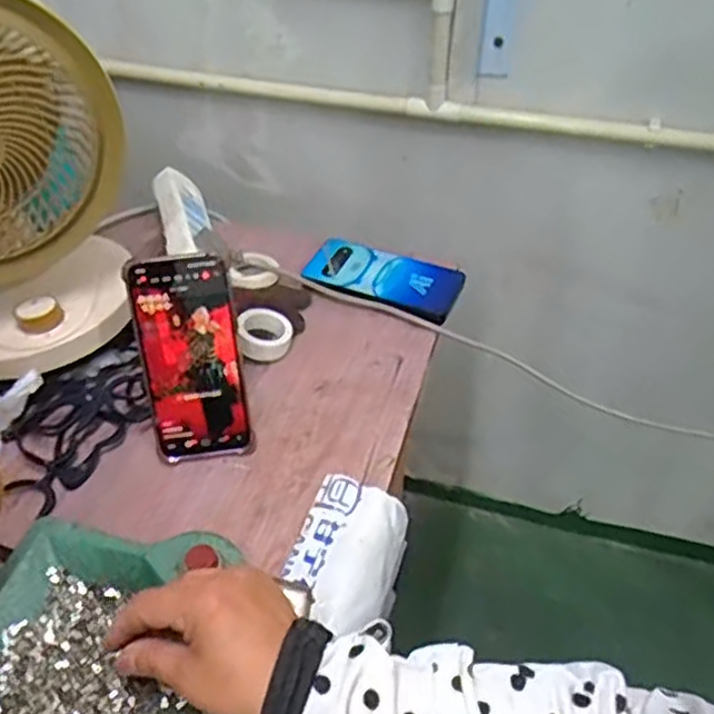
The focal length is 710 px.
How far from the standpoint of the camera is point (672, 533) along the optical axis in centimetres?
132.0

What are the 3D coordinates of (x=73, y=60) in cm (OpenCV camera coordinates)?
(-20.8, -21.8, 52.4)

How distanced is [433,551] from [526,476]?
0.229 meters

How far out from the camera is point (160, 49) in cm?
90.4

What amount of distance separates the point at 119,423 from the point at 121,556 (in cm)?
18.5

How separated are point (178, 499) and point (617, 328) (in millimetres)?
765

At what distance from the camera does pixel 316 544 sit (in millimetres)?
532

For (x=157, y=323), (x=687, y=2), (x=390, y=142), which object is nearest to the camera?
(x=157, y=323)

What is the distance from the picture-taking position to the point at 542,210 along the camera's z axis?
957 millimetres

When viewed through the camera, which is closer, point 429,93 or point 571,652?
point 429,93

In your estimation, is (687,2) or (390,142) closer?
(687,2)

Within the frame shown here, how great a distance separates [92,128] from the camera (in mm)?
553

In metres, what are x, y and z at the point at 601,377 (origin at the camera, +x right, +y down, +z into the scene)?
(0.393, 0.033, 1.146)

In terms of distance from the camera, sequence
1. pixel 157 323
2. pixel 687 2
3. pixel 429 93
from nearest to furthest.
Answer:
1. pixel 157 323
2. pixel 687 2
3. pixel 429 93

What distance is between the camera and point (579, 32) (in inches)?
32.72

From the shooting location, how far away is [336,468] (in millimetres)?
583

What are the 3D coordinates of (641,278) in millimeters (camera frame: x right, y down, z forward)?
(401, -111, 1004)

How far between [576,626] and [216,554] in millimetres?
1092

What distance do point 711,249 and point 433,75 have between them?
429mm

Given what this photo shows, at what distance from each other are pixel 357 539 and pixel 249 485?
100 millimetres

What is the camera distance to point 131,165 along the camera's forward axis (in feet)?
3.504

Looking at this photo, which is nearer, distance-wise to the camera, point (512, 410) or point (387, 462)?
point (387, 462)

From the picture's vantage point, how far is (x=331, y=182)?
1.000m
